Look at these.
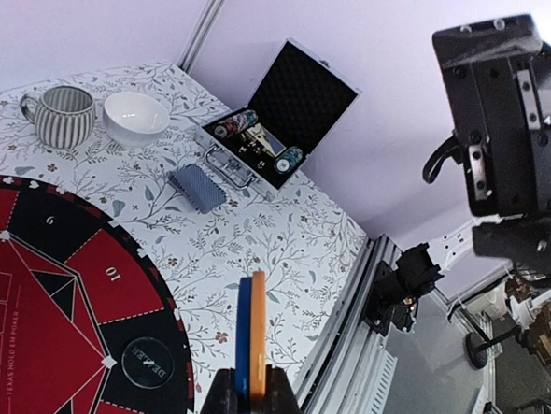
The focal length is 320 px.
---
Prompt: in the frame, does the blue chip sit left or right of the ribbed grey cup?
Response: right

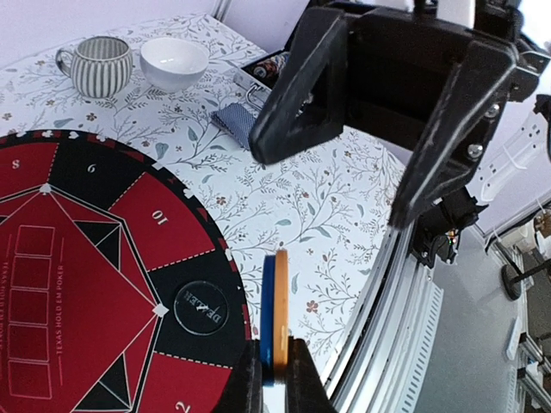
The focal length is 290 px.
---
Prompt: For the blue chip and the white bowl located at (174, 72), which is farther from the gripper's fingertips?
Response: white bowl

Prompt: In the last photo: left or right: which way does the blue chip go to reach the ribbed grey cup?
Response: left

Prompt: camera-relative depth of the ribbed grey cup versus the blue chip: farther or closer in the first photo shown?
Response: farther

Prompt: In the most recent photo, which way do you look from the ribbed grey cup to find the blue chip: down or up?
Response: down

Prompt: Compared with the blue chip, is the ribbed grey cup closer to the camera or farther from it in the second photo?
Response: farther

